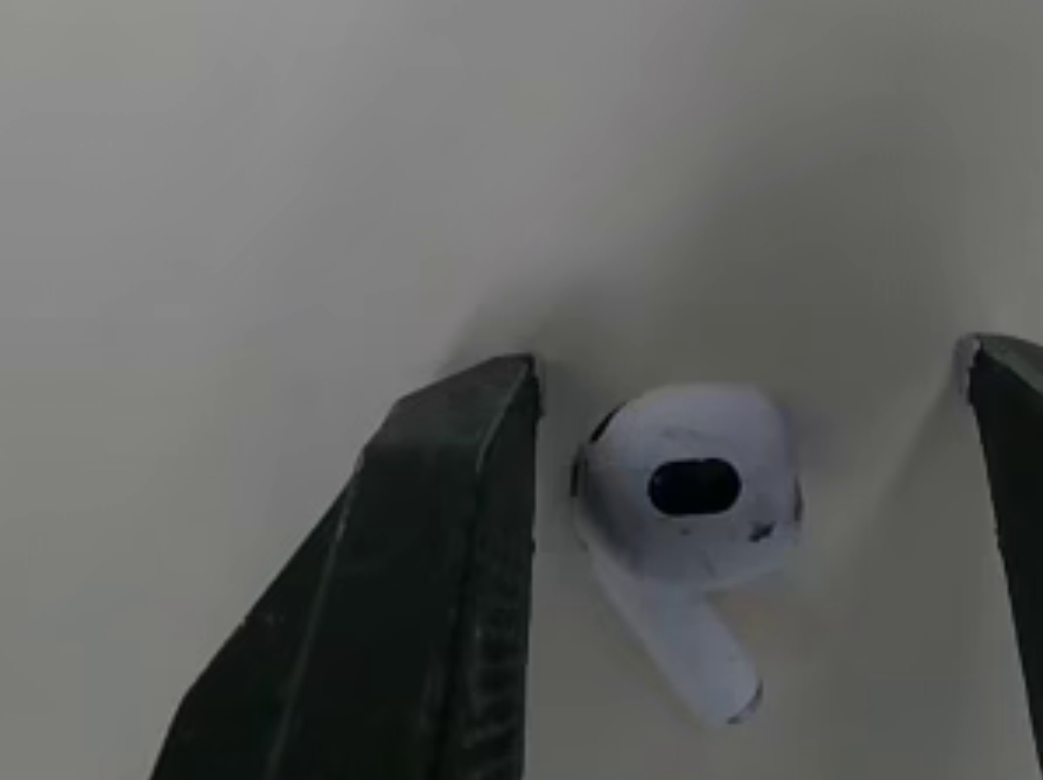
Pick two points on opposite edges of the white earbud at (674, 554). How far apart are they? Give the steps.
Actual size ≈ 1.5 cm
Endpoints: (593, 554), (785, 554)
Size in the image = 785 − 593 = 192 px
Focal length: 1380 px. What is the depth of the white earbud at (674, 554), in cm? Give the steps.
Depth = focal length × actual size ÷ size in the image = 1380 × 1.5 ÷ 192 = 10.8 cm
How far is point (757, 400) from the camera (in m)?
0.101
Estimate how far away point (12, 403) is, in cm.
10.1
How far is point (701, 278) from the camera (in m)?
0.097
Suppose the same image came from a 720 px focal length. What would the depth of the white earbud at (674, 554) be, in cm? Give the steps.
Depth = focal length × actual size ÷ size in the image = 720 × 1.5 ÷ 192 = 5.6 cm
